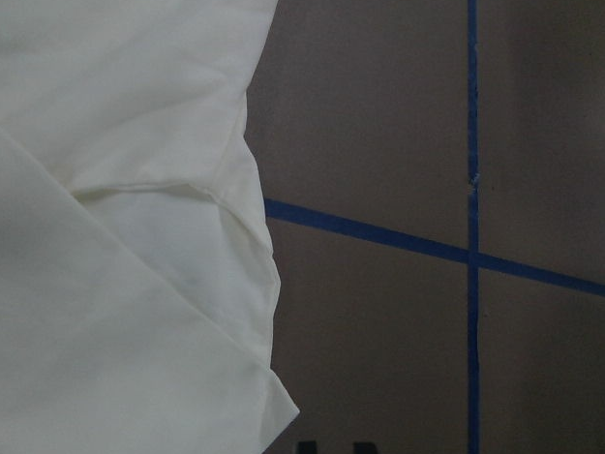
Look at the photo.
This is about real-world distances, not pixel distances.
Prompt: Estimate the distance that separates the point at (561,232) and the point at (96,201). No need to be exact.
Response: approx 35 cm

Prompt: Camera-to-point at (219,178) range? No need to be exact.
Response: 22 cm from the camera.

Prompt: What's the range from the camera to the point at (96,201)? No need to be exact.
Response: Close to 19 cm.

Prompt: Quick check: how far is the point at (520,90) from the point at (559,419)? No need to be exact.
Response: The distance is about 26 cm.

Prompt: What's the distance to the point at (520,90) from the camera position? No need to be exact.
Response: The camera is 38 cm from the point at (520,90).

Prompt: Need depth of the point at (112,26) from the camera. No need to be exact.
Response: Its depth is about 22 cm.

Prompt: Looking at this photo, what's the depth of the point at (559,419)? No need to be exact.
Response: About 32 cm.

